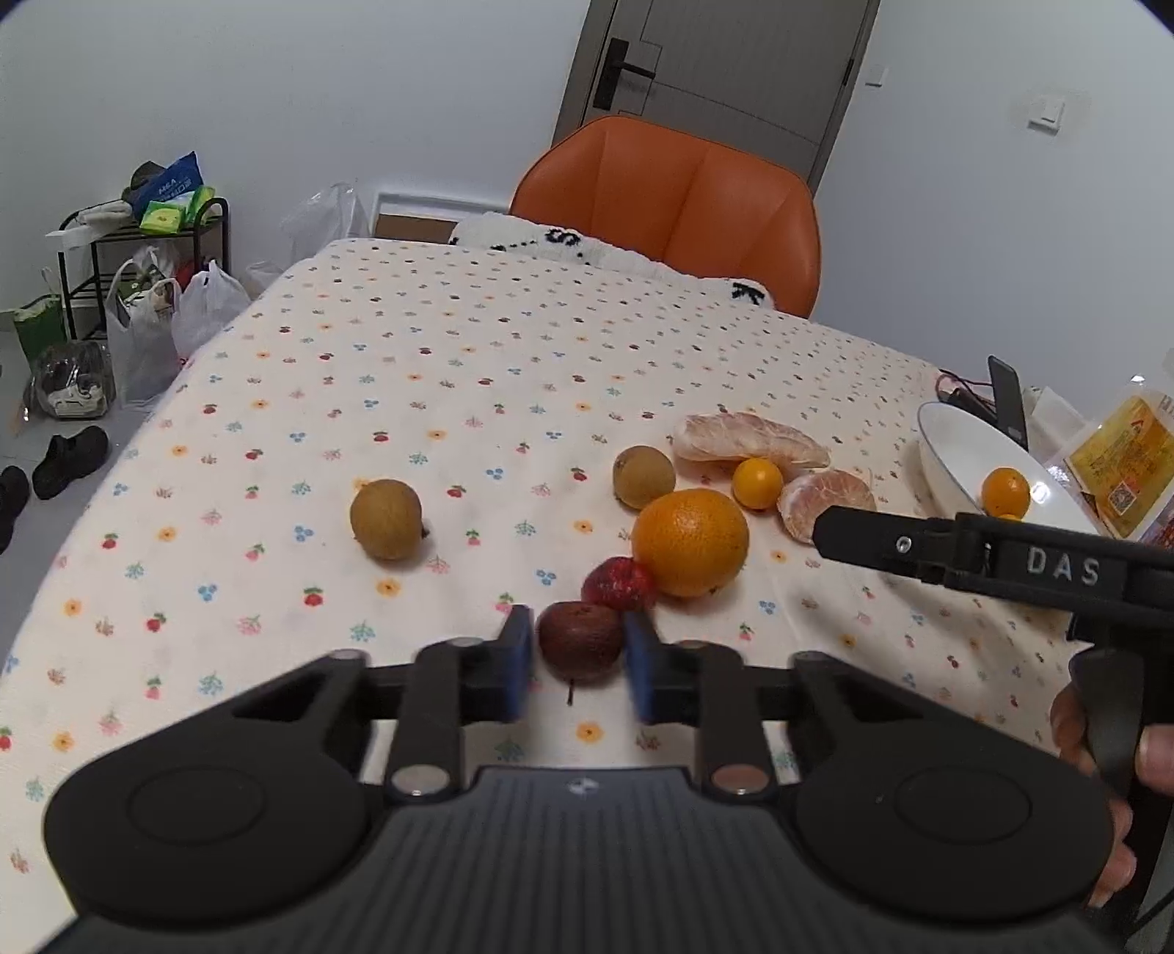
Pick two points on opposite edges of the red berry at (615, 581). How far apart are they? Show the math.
Physical size ≈ 2.3 cm
Edges: (589, 574), (656, 594)
Size in pixels = √((656 − 589)² + (594 − 574)²) = 70 px
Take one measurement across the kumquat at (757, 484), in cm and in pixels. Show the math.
Physical size ≈ 2.5 cm
Edges: (731, 476), (781, 492)
Size in pixels = √((781 − 731)² + (492 − 476)²) = 52 px
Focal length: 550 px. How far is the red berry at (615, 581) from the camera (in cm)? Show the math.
Depth = focal length × physical size / size in pixels = 550 × 2.3 / 70 = 18.1 cm
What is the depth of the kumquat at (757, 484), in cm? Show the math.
Depth = focal length × physical size / size in pixels = 550 × 2.5 / 52 = 26.4 cm
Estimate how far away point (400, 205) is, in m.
1.44
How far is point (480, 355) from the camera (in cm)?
30.5
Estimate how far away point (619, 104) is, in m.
1.32
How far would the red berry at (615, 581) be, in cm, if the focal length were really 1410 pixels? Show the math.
Depth = focal length × physical size / size in pixels = 1410 × 2.3 / 70 = 46.3 cm
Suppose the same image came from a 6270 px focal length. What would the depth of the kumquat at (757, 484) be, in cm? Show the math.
Depth = focal length × physical size / size in pixels = 6270 × 2.5 / 52 = 301.4 cm
